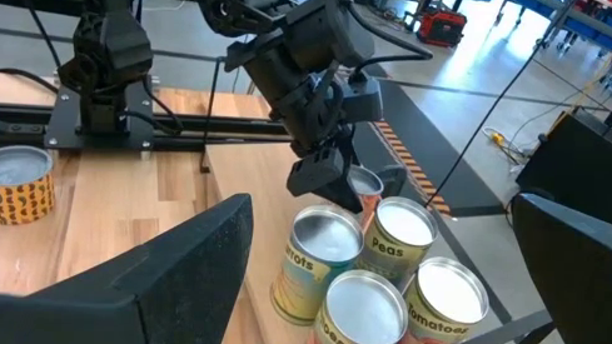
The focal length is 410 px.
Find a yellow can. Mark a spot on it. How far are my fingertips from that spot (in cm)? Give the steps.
Where the fingertips would meet: at (390, 208), depth ≈ 10.9 cm
Yellow can: at (13, 169), depth ≈ 42.9 cm
Ahead = object depth − fingertip depth = 42.9 − 10.9 = 32.0 cm
Right of the fingertips ≈ -37.3 cm
Down from the fingertips ≈ 1.4 cm
Straight-line distance = √(ahead² + right² + down²) = √(32.0² + (-37.3)² + 1.4²) = 49.2 cm
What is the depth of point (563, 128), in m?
2.272
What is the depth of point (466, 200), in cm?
229.9
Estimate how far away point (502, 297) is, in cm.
177.8
